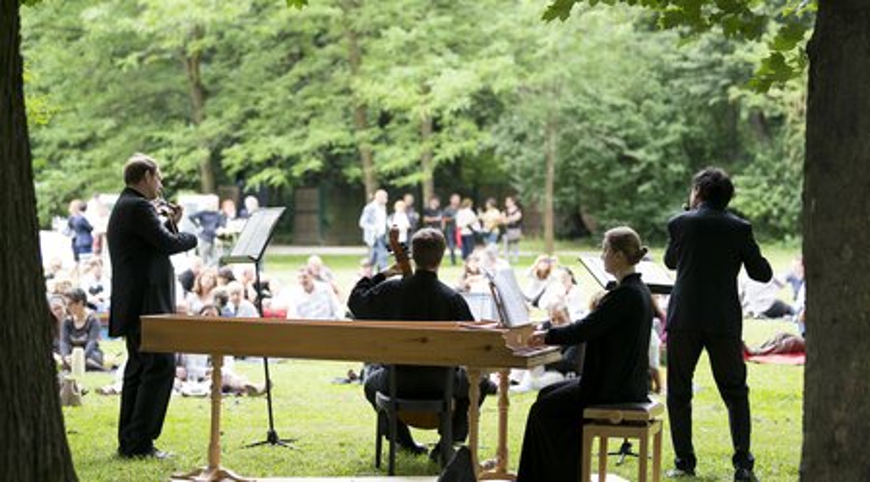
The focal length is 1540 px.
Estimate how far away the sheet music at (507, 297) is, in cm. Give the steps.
Opposite edges: (501, 269), (515, 326)
True size ≈ 32.1 cm
Size in pixels = √((515 − 501)² + (326 − 269)²) = 59 px
Depth = focal length × true size ÷ size in pixels = 1540 × 32.1 ÷ 59 = 837.9 cm
